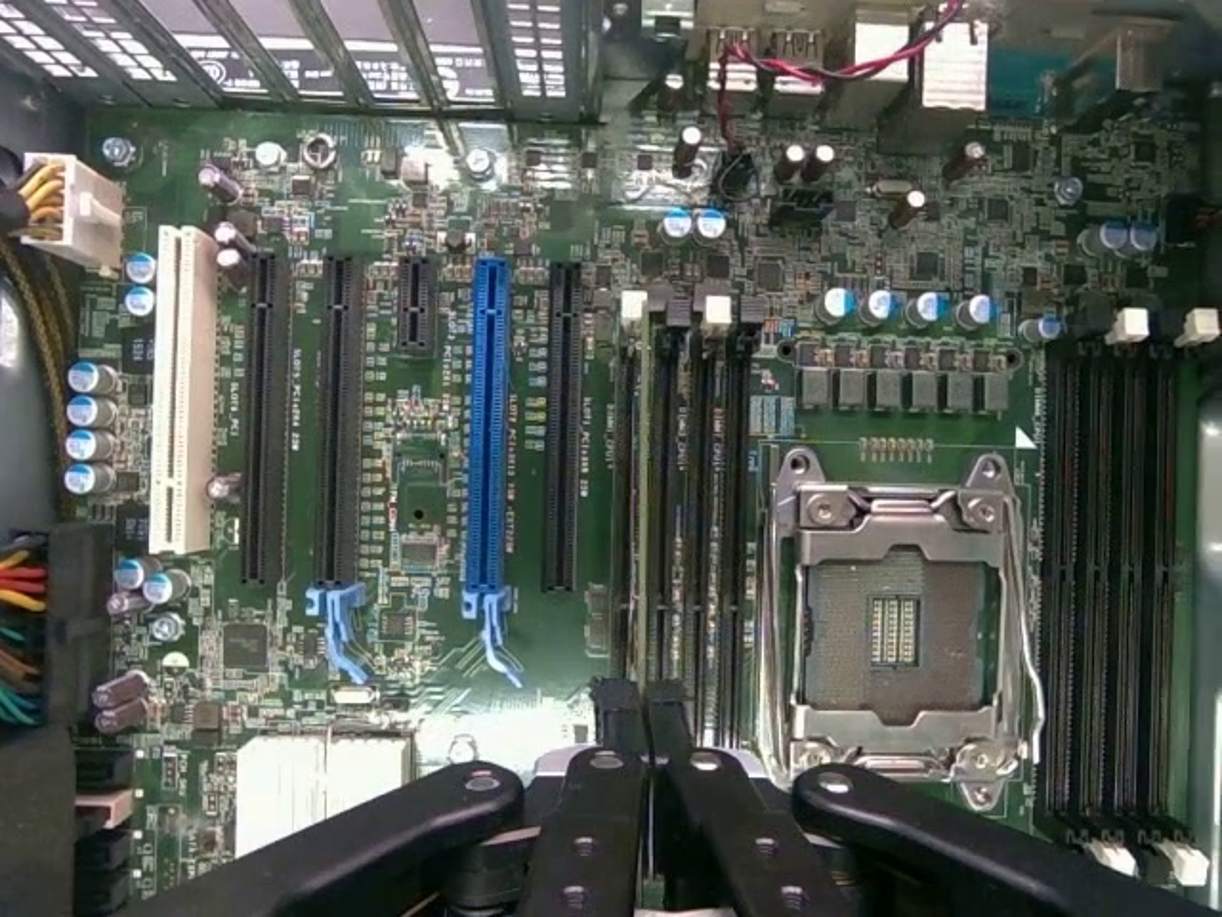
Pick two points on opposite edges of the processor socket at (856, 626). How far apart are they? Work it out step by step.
Actual span ≈ 7.7 cm
Opposite edges: (761, 623), (1028, 633)
Span in pixels = √((1028 - 761)² + (633 - 623)²) = 267 px
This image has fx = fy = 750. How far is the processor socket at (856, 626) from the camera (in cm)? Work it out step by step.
Depth = focal length × actual span / span in pixels = 750 × 7.7 / 267 = 21.6 cm
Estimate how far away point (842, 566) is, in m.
0.211
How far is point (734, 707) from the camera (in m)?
0.211
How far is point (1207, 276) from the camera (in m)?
0.217
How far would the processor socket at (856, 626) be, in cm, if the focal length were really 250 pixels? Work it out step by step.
Depth = focal length × actual span / span in pixels = 250 × 7.7 / 267 = 7.2 cm
